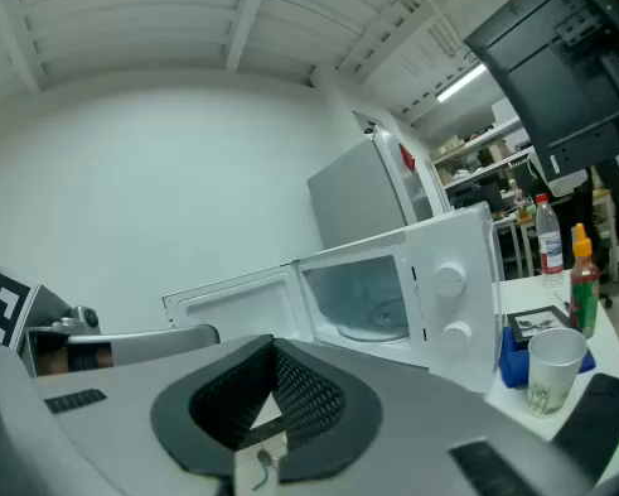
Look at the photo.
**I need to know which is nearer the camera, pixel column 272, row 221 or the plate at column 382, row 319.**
plate at column 382, row 319

